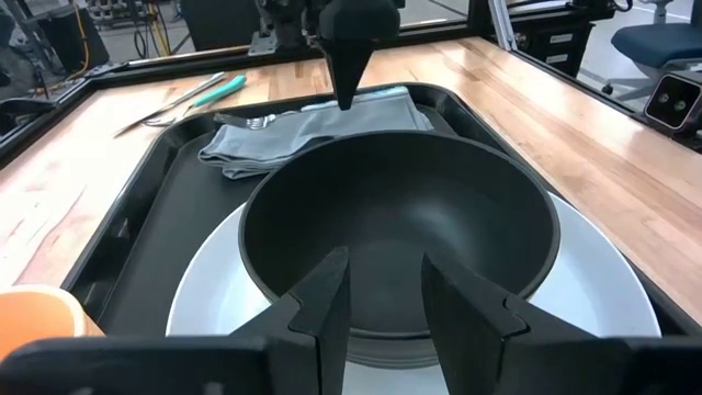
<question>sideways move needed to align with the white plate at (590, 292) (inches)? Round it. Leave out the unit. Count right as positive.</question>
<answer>+5</answer>
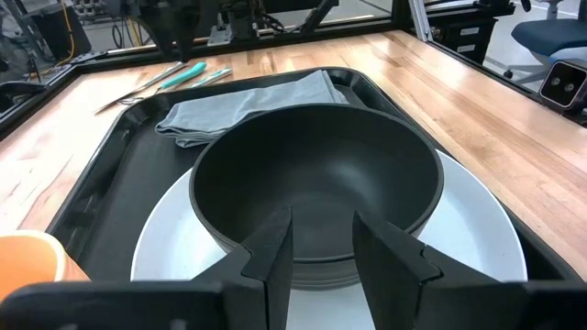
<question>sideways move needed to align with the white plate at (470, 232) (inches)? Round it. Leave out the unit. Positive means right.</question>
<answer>+4</answer>
